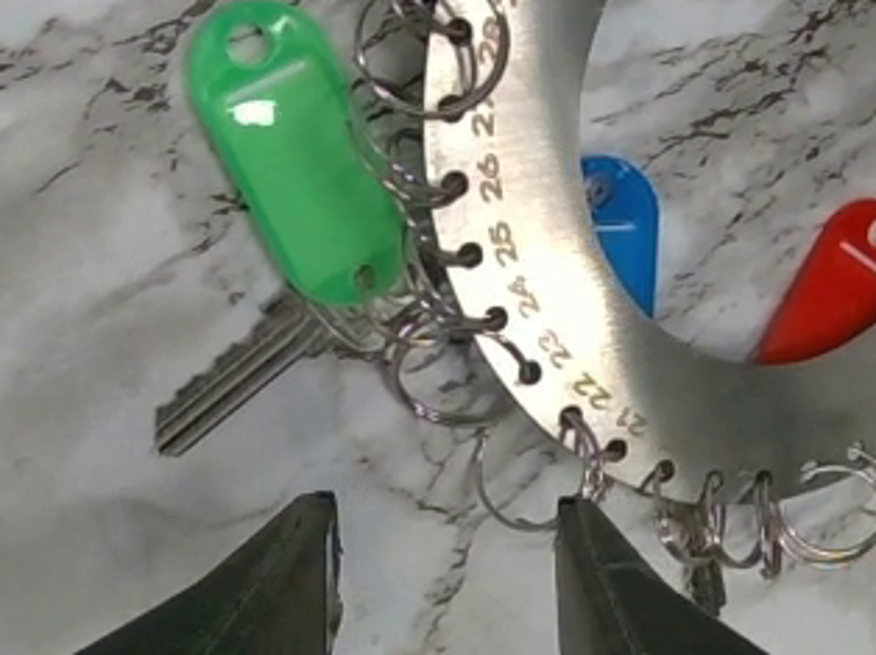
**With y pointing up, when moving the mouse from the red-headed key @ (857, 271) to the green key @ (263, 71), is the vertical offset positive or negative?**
positive

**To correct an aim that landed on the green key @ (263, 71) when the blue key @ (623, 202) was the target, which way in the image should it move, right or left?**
right

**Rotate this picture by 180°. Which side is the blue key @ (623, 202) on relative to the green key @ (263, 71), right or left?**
left

